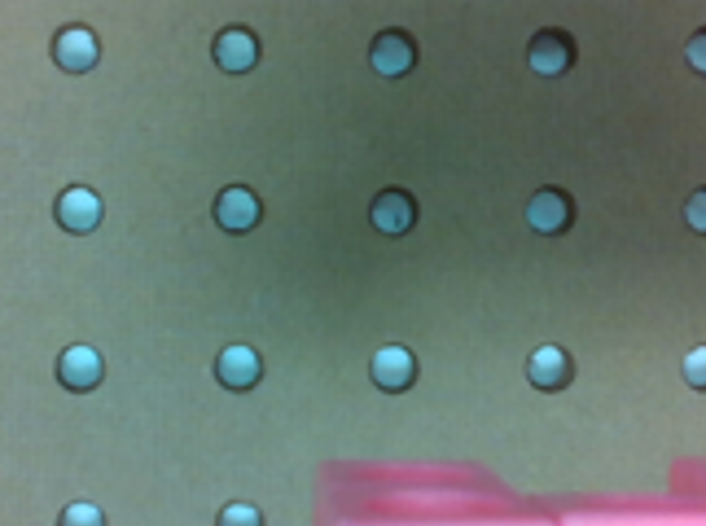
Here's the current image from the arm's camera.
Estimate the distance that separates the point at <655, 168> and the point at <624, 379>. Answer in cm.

3.4

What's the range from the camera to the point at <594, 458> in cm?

22.0

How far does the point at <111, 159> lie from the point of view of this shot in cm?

21.3

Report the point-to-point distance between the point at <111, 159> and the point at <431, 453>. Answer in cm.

7.0

